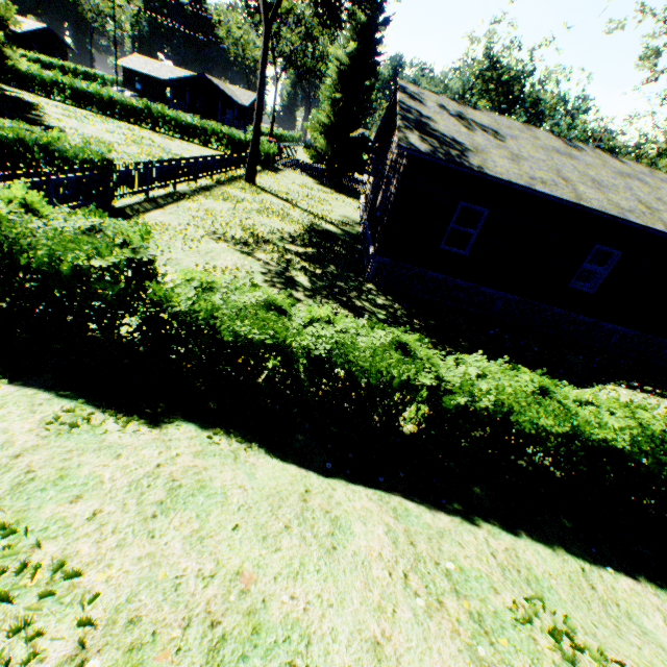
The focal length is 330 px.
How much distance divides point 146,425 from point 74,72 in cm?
8245

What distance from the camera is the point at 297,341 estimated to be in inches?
187

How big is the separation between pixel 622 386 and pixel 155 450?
11625mm

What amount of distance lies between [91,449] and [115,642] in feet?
6.59

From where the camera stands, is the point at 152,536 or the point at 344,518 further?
the point at 344,518

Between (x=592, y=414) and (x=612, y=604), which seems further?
(x=592, y=414)

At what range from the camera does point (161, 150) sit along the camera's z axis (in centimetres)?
2361

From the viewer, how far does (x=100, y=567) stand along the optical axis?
2.37 m

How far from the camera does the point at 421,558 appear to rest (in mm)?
3424

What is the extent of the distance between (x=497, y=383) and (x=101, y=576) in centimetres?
519

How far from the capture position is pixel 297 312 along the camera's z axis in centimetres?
534

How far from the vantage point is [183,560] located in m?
2.59

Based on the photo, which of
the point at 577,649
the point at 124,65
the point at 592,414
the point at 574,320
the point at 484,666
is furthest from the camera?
the point at 124,65

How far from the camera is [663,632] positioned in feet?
13.5

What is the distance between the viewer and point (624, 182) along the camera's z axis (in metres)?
12.1

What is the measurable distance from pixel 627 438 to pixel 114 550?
6.34m

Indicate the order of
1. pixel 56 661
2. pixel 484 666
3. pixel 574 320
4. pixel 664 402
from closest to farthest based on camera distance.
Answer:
pixel 56 661 < pixel 484 666 < pixel 664 402 < pixel 574 320

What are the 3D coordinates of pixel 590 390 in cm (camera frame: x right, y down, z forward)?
(419, 93, 543)

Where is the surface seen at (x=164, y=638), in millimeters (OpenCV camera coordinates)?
(-1075, 1935, 2117)

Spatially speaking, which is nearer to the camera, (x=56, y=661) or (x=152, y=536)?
(x=56, y=661)

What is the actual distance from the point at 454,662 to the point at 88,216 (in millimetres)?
6985

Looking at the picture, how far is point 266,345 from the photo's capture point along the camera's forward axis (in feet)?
15.8

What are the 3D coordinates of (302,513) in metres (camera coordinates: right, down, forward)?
(-0.31, 1.82, 3.38)
